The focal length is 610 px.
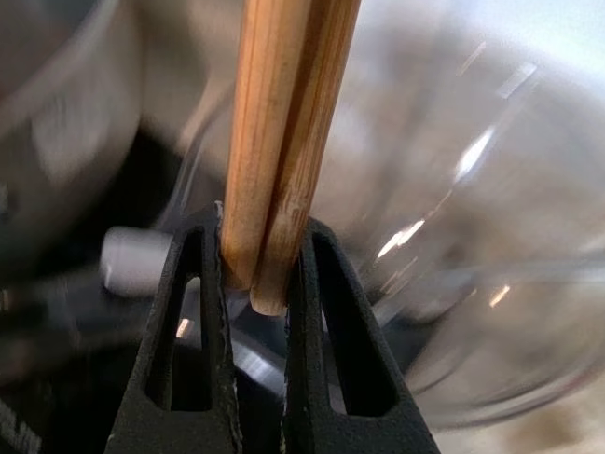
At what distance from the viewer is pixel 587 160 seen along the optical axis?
1.040ft

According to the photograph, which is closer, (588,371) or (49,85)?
(49,85)

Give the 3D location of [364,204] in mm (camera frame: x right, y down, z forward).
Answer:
(30, -11, 321)

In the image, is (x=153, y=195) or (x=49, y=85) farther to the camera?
(x=153, y=195)

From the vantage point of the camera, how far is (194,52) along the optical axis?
1.229 feet

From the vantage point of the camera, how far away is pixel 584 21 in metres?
0.27

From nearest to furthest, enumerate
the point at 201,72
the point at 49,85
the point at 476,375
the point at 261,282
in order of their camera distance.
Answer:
the point at 261,282, the point at 49,85, the point at 476,375, the point at 201,72

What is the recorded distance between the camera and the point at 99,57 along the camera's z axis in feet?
0.83

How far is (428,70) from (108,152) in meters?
0.16

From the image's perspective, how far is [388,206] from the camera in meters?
0.32

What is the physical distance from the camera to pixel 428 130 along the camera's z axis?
0.33 meters

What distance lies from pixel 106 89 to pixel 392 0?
14.3 cm

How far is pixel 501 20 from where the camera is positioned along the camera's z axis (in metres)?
0.29

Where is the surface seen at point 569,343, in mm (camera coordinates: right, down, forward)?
(118, 53, 298)

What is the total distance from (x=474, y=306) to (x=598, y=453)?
0.08 m

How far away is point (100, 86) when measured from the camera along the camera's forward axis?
10.42 inches

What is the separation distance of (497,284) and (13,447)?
238mm
